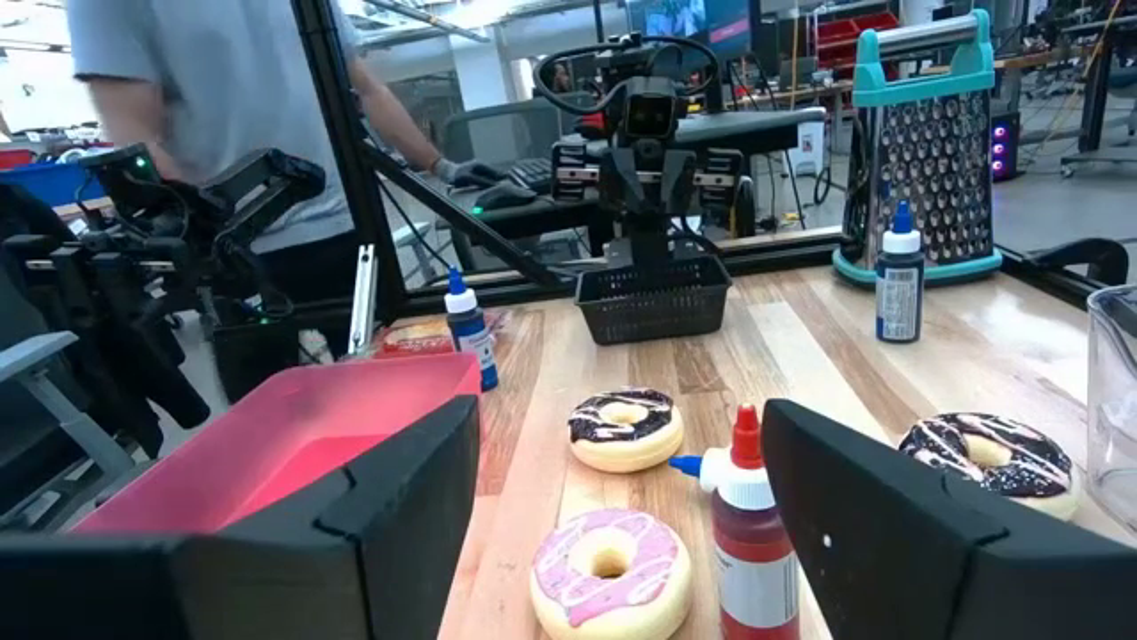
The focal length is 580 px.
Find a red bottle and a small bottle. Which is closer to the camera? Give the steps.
Red bottle: pixel (755, 553), depth ≈ 21.6 cm
Small bottle: pixel (464, 312), depth ≈ 52.4 cm
Comparison: 21.6 < 52.4
Answer: red bottle
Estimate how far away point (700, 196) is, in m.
0.57
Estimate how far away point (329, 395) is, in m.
0.50
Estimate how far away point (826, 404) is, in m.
0.44
